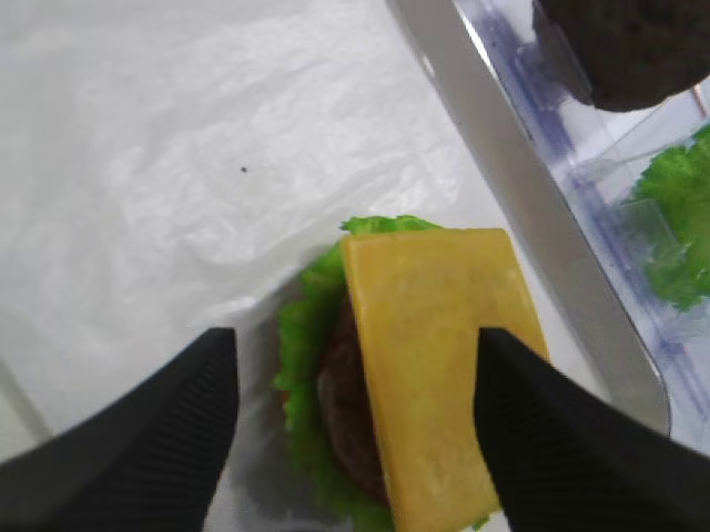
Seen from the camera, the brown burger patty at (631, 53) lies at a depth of 26.4 cm.
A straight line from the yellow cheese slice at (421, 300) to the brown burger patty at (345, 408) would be 4.1 cm long.
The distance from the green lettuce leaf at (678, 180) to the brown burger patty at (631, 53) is 7.3 cm.
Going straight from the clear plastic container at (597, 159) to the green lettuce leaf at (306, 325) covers 20.3 cm.
